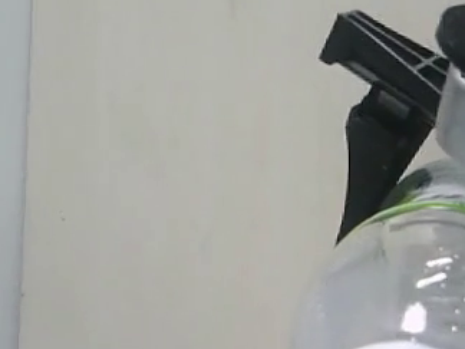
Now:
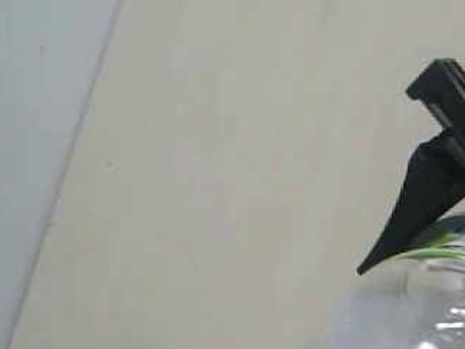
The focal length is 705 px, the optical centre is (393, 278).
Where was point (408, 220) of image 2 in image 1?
[365, 189]
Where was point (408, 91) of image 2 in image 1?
[321, 57]
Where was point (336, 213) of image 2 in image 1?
[294, 209]
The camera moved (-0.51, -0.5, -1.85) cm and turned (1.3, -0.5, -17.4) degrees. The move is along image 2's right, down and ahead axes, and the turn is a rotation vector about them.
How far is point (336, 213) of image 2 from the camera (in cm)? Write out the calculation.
Same point in image 1: (294, 209)
Lens distortion: small
With the camera's turn undone = (294, 209) rotated by (-1.3, 0.5, 17.4) degrees = (323, 200)
Shift in x = 323 - 336 = -13 px
Pixels from centre = 323 - 393 = -70 px
Depth = (focal length * move right - pixels from centre * move ahead) / shift = (705 * (-0.51) - (-70) * (-1.85)) / (-13) = (-359.55 - 129.5) / (-13) = -489.05 / (-13) = 37.6 cm
